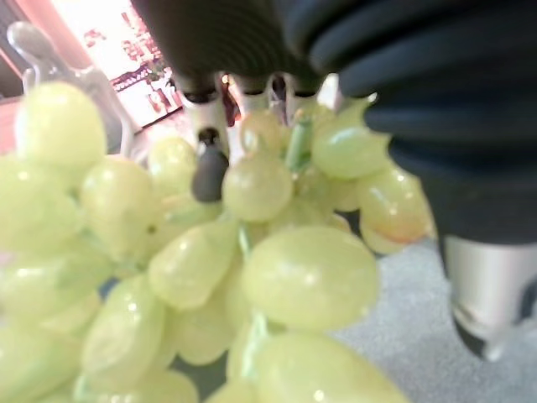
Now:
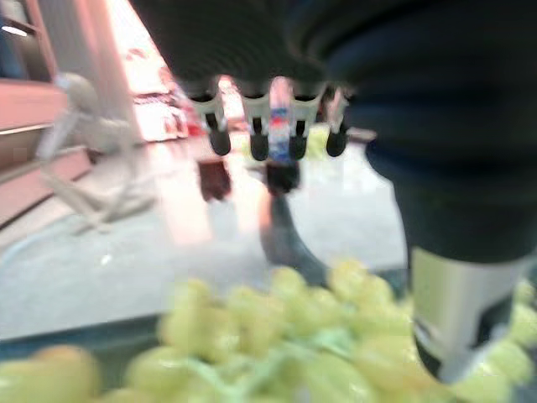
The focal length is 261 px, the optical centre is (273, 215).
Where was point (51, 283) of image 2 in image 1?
hidden
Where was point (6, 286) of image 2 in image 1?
hidden
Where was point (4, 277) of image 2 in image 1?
hidden
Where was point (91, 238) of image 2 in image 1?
hidden
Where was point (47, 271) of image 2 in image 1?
hidden
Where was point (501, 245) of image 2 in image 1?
on the gripper
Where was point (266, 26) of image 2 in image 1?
on the gripper
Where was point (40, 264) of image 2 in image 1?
hidden
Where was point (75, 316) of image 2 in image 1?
hidden
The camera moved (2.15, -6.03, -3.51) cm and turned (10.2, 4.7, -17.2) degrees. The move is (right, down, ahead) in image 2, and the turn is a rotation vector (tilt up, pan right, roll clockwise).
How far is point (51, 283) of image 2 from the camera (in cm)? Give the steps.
In image 1: hidden, so can't triangulate
Depth by eye ≈ 26.6 cm
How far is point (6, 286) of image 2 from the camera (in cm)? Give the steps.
In image 1: hidden, so can't triangulate
Depth by eye ≈ 26.4 cm
